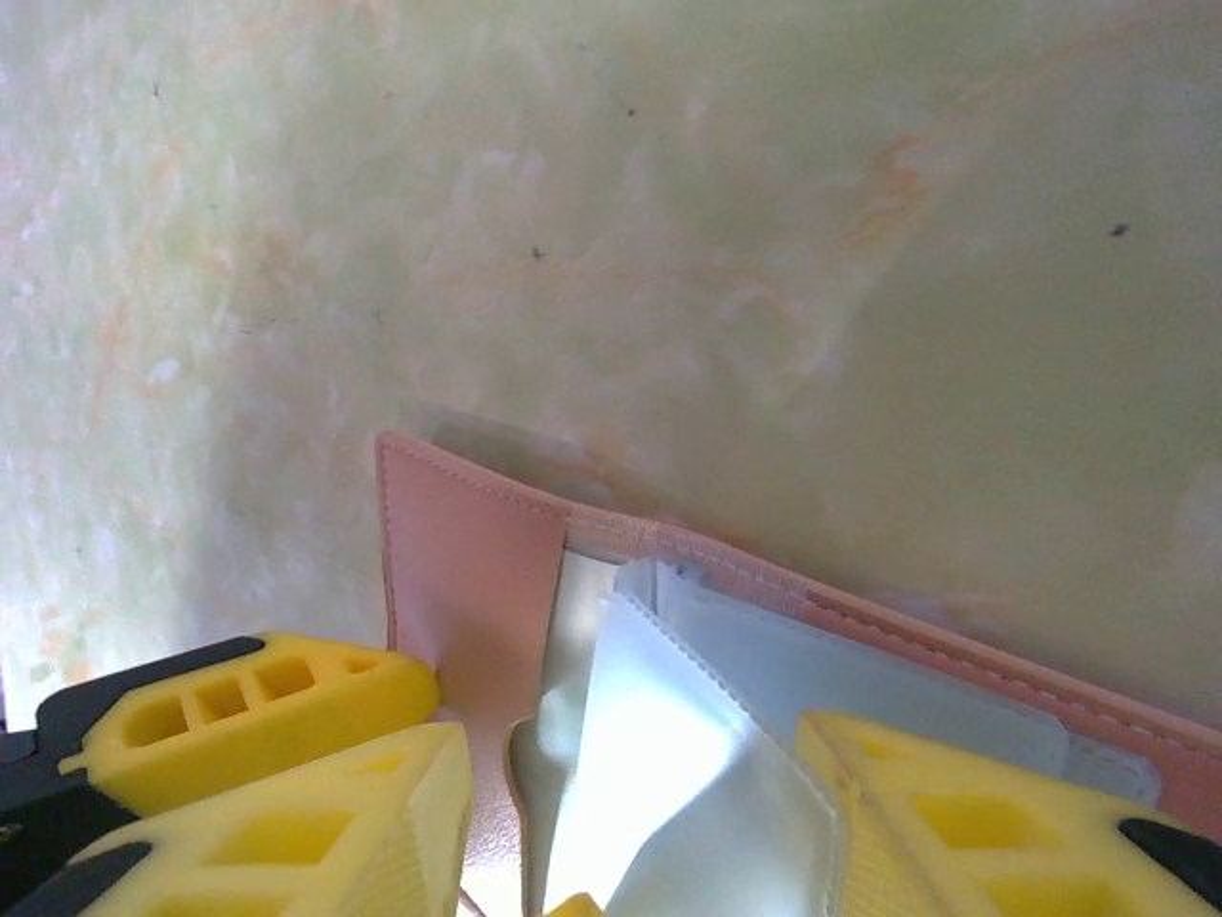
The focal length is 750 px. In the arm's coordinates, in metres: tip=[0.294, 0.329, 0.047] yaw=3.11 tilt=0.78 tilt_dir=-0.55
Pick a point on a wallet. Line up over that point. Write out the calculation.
Wallet: pixel (485, 553)
Spot straight below the gripper: (754, 680)
Gap right in the image ≈ -0.060 m
Gap up in the image ≈ 0.013 m
Image right, in the arm's axes = (cos(yaw), sin(yaw)) = (cos(3.11), sin(3.11)) = (-1.000, 0.032)
Image up, in the arm's axes = (-sin(yaw), cos(yaw)) = (-0.032, -1.000)
Move = gap right × image right + gap up × image up = -0.060 × (-1.000, 0.032) + 0.013 × (-0.032, -1.000) = (0.060, -0.015) m
New position = tip + move = (0.294, 0.329) + (0.060, -0.015) = (0.354, 0.314) m
Distance to move = √(0.060² + (-0.015)²) = 0.062 m
Lined up before moving (within 0.02 m)? 0.062 ≥ 0.02, so no
